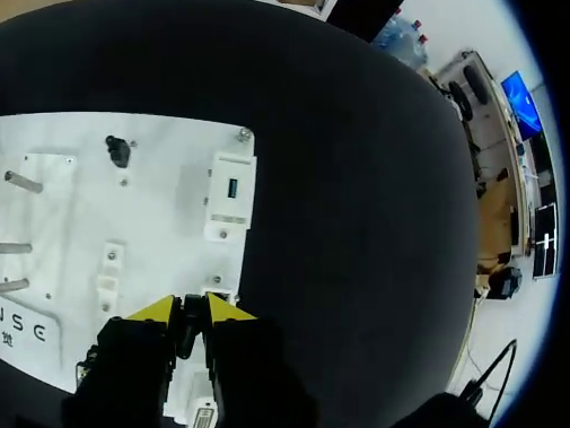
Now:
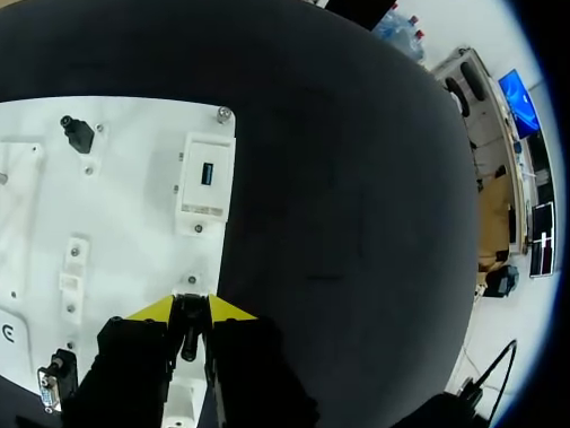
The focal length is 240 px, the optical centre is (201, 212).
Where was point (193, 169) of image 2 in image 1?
[220, 184]
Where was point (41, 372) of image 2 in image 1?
[79, 366]
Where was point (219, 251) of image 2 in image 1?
[241, 254]
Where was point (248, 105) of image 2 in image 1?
[266, 121]
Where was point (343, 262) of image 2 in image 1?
[349, 264]
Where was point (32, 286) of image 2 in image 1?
[67, 288]
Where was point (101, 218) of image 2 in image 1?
[136, 226]
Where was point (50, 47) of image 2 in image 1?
[74, 62]
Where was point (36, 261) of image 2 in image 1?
[72, 264]
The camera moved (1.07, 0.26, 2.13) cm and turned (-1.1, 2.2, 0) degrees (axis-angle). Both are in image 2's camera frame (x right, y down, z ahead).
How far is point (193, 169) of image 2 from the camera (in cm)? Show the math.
Match in image 1: (220, 184)
Lens distortion: small
With the camera's turn undone = (220, 184) rotated by (1.1, -2.2, 0) degrees = (211, 179)
Shift in x = 211 - 193 = 18 px
Pixels from centre = 211 - 201 = 10 px
Depth = (focal length * move right - pixels from centre * move ahead) / shift = (240 * 1.07 - 10 * 2.13) / 18 = (256.8 - 21.3) / 18 = 235.5 / 18 = 13.1 cm
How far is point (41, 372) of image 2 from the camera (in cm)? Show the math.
Match in image 1: (79, 366)
Lens distortion: too large to triangulate
Depth by eye ~ 9.2 cm
